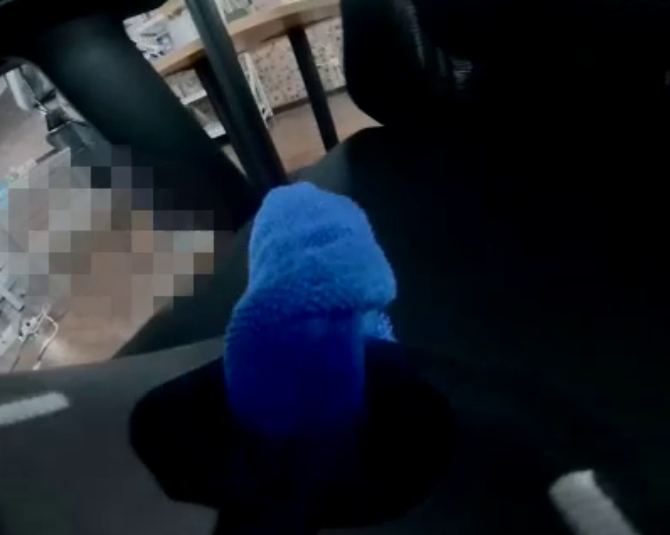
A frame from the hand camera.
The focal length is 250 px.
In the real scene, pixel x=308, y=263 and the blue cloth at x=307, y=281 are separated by 0.6 cm, point to point.
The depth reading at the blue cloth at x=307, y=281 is 7.5 cm.
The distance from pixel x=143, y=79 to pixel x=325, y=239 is 16.4 cm.
